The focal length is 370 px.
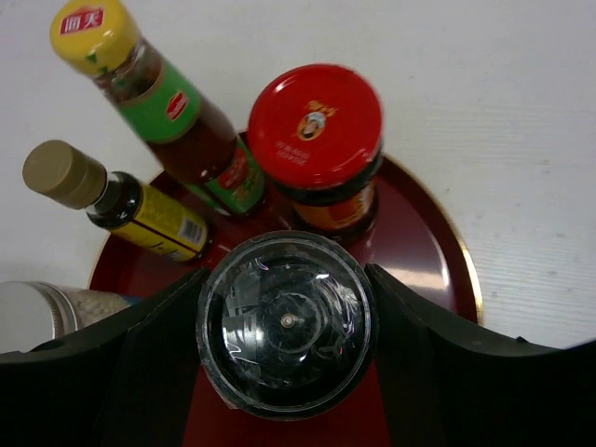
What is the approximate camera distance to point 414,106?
12.55 inches

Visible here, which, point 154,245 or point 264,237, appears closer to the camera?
point 264,237

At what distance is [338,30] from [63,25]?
0.274 metres

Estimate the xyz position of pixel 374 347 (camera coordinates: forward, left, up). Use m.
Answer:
(0.119, -0.024, -0.039)

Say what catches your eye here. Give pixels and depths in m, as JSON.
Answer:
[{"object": "small yellow-labelled bottle", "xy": [139, 216], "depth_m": 0.222}, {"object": "yellow-capped green-labelled bottle", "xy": [171, 106], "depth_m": 0.182}, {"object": "red-capped jar", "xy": [318, 126], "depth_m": 0.172}]

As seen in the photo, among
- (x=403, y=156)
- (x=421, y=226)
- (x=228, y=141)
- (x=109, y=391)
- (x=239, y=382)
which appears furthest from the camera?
(x=403, y=156)

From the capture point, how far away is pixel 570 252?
0.868ft

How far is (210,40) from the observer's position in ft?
1.251

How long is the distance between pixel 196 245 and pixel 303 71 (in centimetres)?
16.4

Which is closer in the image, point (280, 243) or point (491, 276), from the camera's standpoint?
point (280, 243)

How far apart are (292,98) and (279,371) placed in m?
0.124

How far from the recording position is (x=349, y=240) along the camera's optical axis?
27.7cm

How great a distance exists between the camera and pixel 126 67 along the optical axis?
0.155 metres

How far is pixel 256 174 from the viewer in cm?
28.1

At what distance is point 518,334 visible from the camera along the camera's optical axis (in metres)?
0.257

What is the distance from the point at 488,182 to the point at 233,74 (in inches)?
10.12

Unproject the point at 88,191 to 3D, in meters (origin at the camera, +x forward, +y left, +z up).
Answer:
(0.187, 0.109, 0.018)

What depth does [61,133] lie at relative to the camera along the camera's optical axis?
385mm
